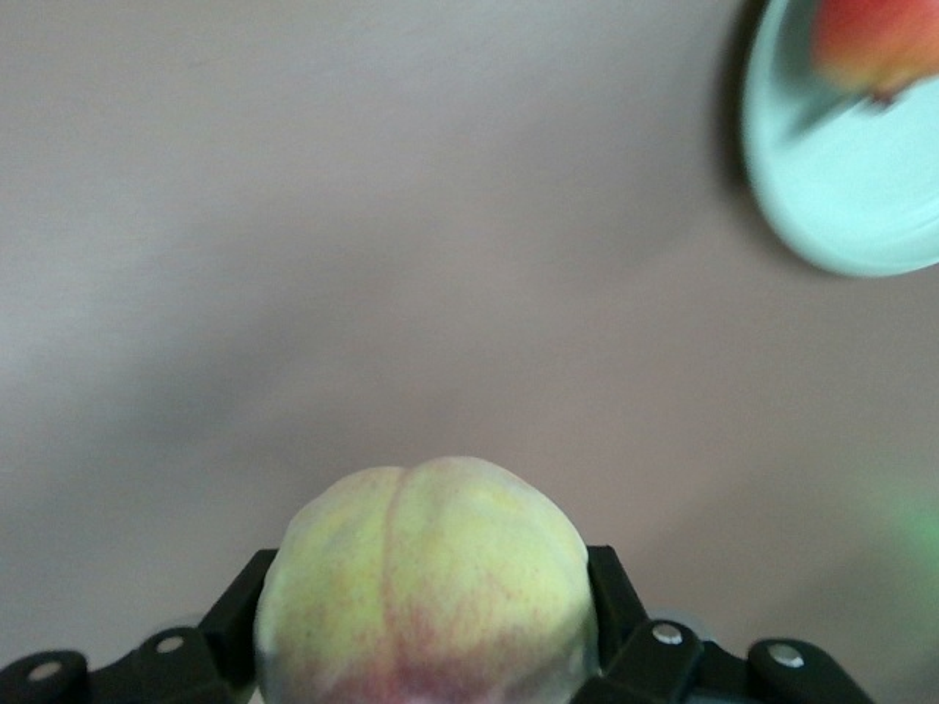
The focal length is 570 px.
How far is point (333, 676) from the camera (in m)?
0.107
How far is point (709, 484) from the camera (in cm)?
43.2
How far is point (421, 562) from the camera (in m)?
0.118
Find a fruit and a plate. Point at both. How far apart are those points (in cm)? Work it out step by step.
Fruit: at (429, 583), depth ≈ 11.4 cm
Plate: at (842, 167), depth ≈ 33.9 cm
Offset across the image ≈ 28.1 cm
Depth offset = 33.9 - 11.4 = 22.5 cm
Distance = √(offset across the image² + depth offset²) = √(28.1² + 22.5²) = 36.0 cm
